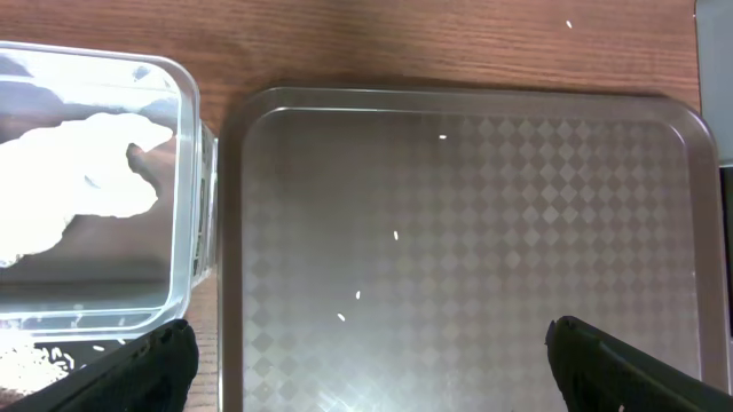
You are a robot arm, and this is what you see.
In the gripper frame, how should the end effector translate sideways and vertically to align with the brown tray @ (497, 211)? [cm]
10.4 cm right and 6.3 cm down.
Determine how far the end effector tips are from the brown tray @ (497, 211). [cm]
About 23.2 cm.
